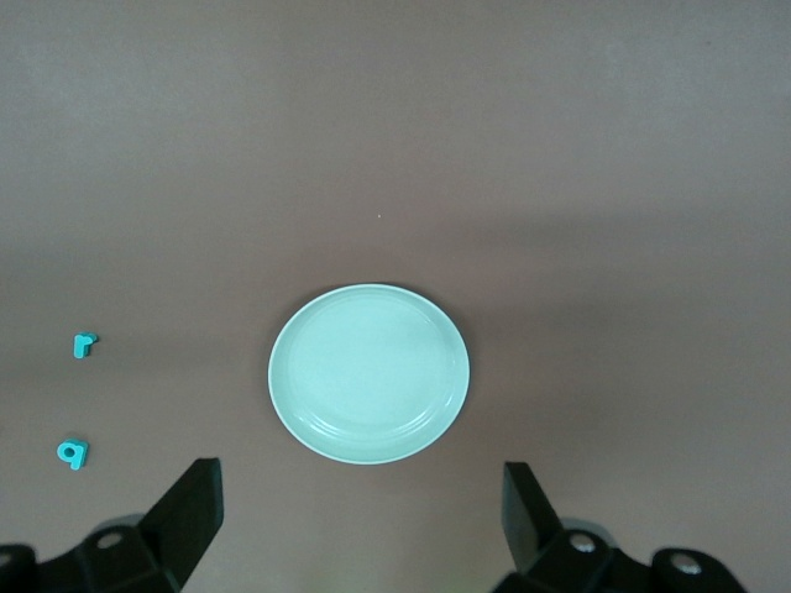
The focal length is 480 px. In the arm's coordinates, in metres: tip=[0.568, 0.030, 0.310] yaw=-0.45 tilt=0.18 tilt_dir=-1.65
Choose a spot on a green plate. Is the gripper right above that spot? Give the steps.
Green plate: at (368, 363)
Spot straight below the gripper: (362, 269)
Offset right in the picture: about 0.004 m
Offset up in the picture: about -0.100 m
Picture right, in the arm's axes = (cos(yaw), sin(yaw)) = (cos(-0.45), sin(-0.45)) = (0.900, -0.435)
Picture up, in the arm's axes = (-sin(yaw), cos(yaw)) = (0.435, 0.900)
Move = offset right * picture right + offset up * picture up = 0.004 * (0.900, -0.435) + (-0.100) * (0.435, 0.900) = (-0.040, -0.092) m
Target = tip + move = (0.568, 0.030) + (-0.040, -0.092) = (0.528, -0.062) m
Length of the move = sqrt((-0.040)^2 + (-0.092)^2) = 0.100 m
Lined up (within 0.02 m)? 0.100 >= 0.02, so no
